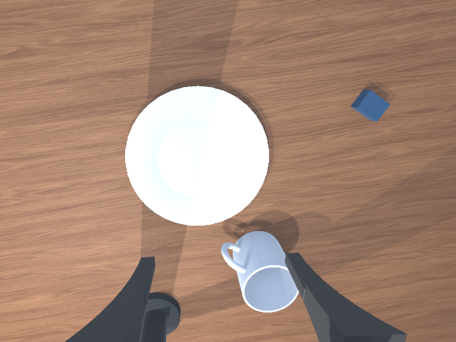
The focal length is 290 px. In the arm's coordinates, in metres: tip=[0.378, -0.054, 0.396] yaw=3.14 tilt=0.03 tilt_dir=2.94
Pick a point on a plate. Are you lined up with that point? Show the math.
Plate: at (197, 155)
Spot straight below the gripper: (199, 143)
Offset right in the image ≈ -0.004 m
Offset up in the image ≈ -0.018 m
Image right, in the arm's axes = (cos(yaw), sin(yaw)) = (cos(3.14), sin(3.14)) = (-1.000, 0.002)
Image up, in the arm's axes = (-sin(yaw), cos(yaw)) = (-0.002, -1.000)
Move = offset right × image right + offset up × image up = -0.004 × (-1.000, 0.002) + (-0.018) × (-0.002, -1.000) = (0.004, 0.018) m
New position = tip + move = (0.378, -0.054) + (0.004, 0.018) = (0.382, -0.036) m
Length of the move = √(0.004² + 0.018²) = 0.018 m
Lined up (within 0.02 m)? 0.018 < 0.02, so yes
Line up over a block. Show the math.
Block: at (370, 105)
Spot straight below the gripper: (199, 143)
Offset right in the image ≈ 0.244 m
Offset up in the image ≈ 0.050 m
Image right, in the arm's axes = (cos(yaw), sin(yaw)) = (cos(3.14), sin(3.14)) = (-1.000, 0.002)
Image up, in the arm's axes = (-sin(yaw), cos(yaw)) = (-0.002, -1.000)
Move = offset right × image right + offset up × image up = 0.244 × (-1.000, 0.002) + 0.050 × (-0.002, -1.000) = (-0.244, -0.050) m
New position = tip + move = (0.378, -0.054) + (-0.244, -0.050) = (0.134, -0.104) m
Length of the move = √((-0.244)² + (-0.050)²) = 0.249 m
Lined up before the move (within 0.02 m)? 0.249 ≥ 0.02, so no
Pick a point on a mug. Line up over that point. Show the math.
Mug: at (266, 282)
Spot straight below the gripper: (199, 143)
Offset right in the image ≈ 0.106 m
Offset up in the image ≈ -0.235 m
Image right, in the arm's axes = (cos(yaw), sin(yaw)) = (cos(3.14), sin(3.14)) = (-1.000, 0.002)
Image up, in the arm's axes = (-sin(yaw), cos(yaw)) = (-0.002, -1.000)
Move = offset right × image right + offset up × image up = 0.106 × (-1.000, 0.002) + (-0.235) × (-0.002, -1.000) = (-0.106, 0.235) m
New position = tip + move = (0.378, -0.054) + (-0.106, 0.235) = (0.272, 0.181) m
Length of the move = √((-0.106)² + 0.235²) = 0.258 m
Lined up before the move (within 0.02 m)? 0.258 ≥ 0.02, so no
